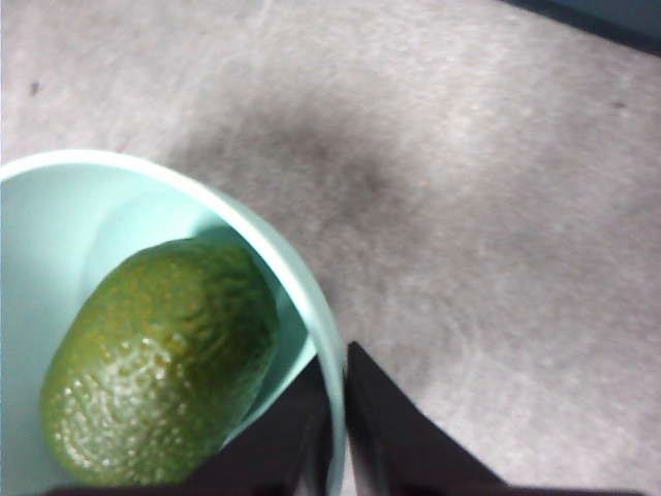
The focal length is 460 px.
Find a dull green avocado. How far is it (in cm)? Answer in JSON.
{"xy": [161, 361], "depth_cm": 10.5}
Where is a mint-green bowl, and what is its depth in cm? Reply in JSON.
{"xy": [81, 209], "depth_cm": 13.1}
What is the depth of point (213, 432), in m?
0.114
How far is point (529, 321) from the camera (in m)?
0.140
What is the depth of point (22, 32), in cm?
17.6
